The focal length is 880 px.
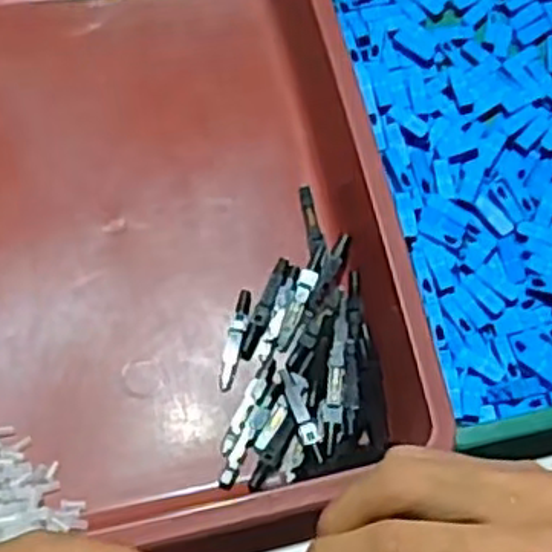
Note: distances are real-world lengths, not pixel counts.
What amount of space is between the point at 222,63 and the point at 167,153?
6.6cm

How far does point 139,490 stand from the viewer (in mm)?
414

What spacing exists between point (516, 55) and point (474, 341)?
18.6cm

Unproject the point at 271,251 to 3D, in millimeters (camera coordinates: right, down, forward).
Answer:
(-2, -12, 470)

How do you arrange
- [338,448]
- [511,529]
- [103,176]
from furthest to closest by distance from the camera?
[103,176] > [338,448] > [511,529]

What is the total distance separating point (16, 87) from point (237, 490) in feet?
0.836

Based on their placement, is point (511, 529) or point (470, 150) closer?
point (511, 529)

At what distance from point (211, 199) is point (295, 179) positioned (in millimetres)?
47

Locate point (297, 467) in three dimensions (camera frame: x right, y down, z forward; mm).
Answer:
(10, 92, 416)

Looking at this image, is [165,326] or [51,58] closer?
[165,326]

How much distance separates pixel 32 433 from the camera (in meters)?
0.425

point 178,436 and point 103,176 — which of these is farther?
point 103,176

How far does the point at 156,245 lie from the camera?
47.2 cm

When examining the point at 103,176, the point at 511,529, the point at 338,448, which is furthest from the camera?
the point at 103,176

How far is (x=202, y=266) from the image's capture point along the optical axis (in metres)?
0.467

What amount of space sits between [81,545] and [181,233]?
9.64 inches

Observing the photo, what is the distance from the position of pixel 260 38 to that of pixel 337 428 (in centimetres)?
23.8

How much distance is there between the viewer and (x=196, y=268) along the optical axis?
46.6 centimetres

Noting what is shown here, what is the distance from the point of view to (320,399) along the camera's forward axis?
429 millimetres

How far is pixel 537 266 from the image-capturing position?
1.507 feet

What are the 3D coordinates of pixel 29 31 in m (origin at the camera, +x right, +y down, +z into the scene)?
(-0.137, -0.135, 0.520)

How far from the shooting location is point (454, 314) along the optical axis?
0.445 meters

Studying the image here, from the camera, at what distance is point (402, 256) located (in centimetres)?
42.3
